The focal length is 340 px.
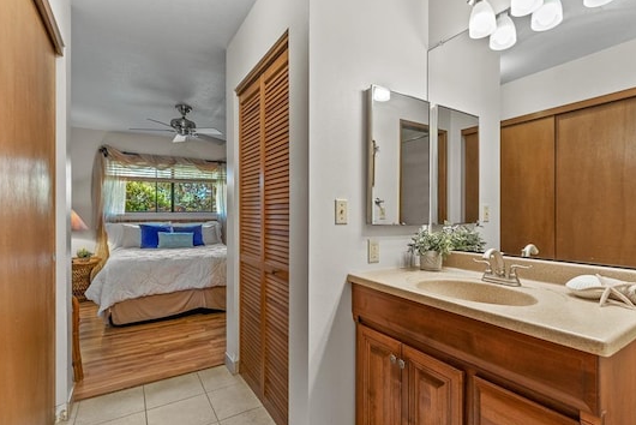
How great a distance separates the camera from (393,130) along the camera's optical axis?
1747 millimetres

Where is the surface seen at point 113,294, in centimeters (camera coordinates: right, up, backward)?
(-207, -84, -352)

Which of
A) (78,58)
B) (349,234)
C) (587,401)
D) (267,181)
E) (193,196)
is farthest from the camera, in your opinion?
(193,196)

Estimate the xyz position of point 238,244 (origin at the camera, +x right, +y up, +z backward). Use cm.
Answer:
(-58, -24, -252)

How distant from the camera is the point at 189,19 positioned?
236cm

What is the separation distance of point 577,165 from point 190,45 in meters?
2.73

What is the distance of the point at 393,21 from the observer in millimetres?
1792

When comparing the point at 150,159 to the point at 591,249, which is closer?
the point at 591,249

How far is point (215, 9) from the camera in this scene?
2226 millimetres

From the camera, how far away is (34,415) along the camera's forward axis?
1566mm

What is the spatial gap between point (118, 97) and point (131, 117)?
2.54ft

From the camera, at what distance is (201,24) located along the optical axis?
2417 mm

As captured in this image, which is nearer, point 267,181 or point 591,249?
point 591,249

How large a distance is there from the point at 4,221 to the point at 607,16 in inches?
89.9

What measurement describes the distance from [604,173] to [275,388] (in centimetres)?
191

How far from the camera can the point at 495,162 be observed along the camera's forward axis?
65.2 inches

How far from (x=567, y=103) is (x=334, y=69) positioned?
39.6 inches

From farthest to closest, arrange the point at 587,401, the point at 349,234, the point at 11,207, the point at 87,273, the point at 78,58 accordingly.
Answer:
1. the point at 87,273
2. the point at 78,58
3. the point at 349,234
4. the point at 11,207
5. the point at 587,401

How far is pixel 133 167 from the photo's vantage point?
219 inches

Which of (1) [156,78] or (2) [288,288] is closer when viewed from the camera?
(2) [288,288]

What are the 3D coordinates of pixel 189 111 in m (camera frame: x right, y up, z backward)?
(-1.61, 1.27, -4.31)

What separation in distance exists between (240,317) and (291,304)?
97cm

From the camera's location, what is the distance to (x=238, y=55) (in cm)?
249
